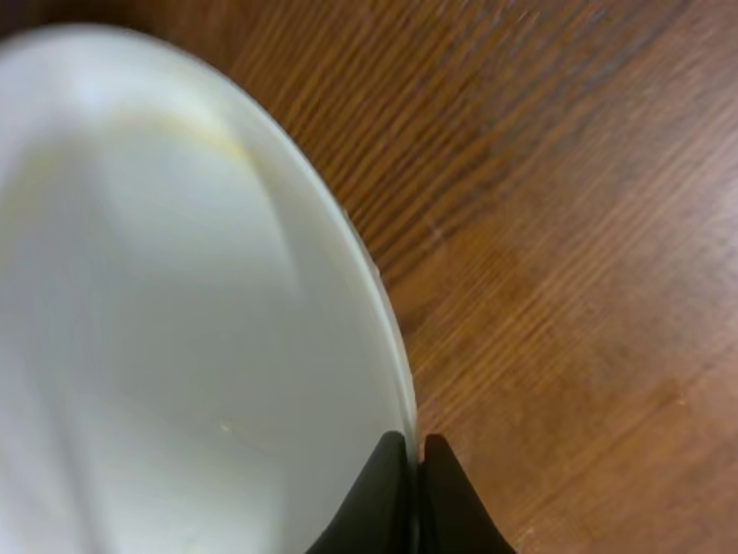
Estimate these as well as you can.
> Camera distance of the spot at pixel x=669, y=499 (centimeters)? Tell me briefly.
In this image, the depth of the spot at pixel x=669, y=499 is roughly 15.2 centimeters.
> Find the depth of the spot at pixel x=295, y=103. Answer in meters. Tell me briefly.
The estimated depth of the spot at pixel x=295, y=103 from the camera is 0.144 meters.
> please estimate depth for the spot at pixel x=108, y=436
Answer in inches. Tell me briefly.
The z-distance from the camera to the spot at pixel x=108, y=436 is 5.2 inches.
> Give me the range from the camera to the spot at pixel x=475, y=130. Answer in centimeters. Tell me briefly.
The range from the camera to the spot at pixel x=475, y=130 is 13.4 centimeters.
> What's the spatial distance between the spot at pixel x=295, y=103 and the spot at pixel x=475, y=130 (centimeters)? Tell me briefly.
From the spot at pixel x=295, y=103 to the spot at pixel x=475, y=130 it is 5.1 centimeters.
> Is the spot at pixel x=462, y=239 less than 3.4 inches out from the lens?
No.
